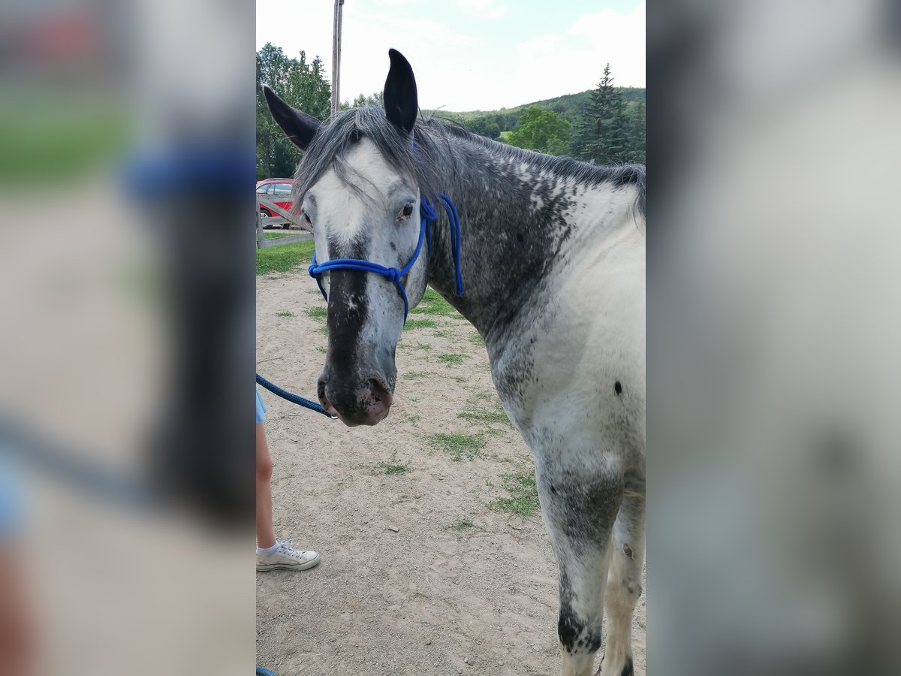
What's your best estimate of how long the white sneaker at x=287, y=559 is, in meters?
Estimated 0.24 m.
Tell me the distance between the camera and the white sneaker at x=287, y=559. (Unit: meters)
The depth is 2.74 m.
